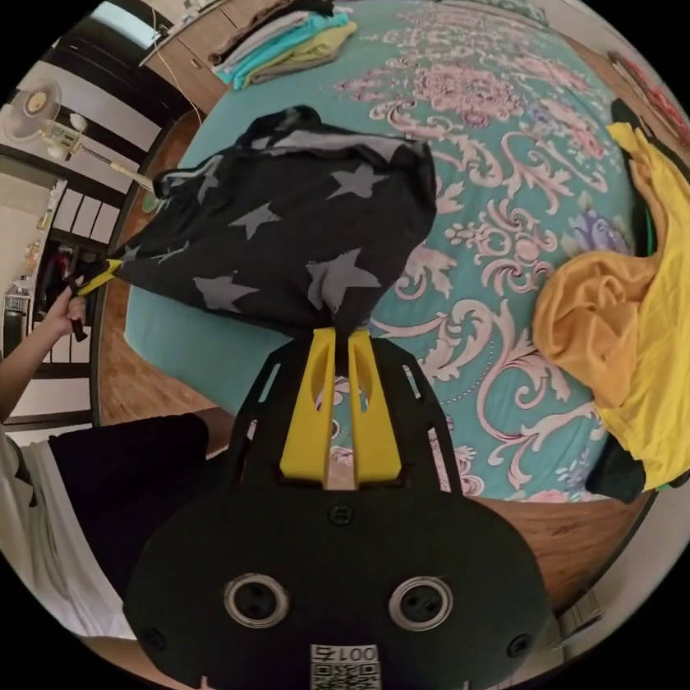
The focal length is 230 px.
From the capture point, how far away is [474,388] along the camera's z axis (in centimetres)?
23.6

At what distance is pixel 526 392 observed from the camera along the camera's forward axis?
21.8 cm

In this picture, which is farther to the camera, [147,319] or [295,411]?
[147,319]

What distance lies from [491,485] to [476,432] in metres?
0.08

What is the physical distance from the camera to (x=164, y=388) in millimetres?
1234

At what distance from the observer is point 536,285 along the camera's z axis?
0.22m

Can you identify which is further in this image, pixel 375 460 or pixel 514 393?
pixel 514 393

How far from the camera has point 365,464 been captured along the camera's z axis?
6.3 centimetres

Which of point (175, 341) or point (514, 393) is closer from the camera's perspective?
point (514, 393)

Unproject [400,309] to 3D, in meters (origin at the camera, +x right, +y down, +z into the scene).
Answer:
(0.065, -0.042, 0.263)

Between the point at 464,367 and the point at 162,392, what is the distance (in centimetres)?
171.9

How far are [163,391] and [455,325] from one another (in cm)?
170.7

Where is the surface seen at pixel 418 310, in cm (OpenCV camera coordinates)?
(8.5, -3.9, 25.8)

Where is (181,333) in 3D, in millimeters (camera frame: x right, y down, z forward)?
(-298, -20, 358)

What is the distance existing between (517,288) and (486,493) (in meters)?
0.26

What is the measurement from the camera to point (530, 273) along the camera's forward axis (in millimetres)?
224

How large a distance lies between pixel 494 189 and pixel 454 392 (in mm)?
273

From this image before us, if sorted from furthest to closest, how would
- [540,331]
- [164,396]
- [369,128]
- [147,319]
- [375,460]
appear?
[164,396] > [147,319] > [369,128] > [540,331] > [375,460]

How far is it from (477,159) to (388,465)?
0.39m

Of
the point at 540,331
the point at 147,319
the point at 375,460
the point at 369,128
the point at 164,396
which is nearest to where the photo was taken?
the point at 375,460

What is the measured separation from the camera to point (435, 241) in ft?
0.84

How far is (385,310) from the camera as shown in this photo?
267 millimetres

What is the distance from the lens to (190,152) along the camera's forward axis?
0.40 metres
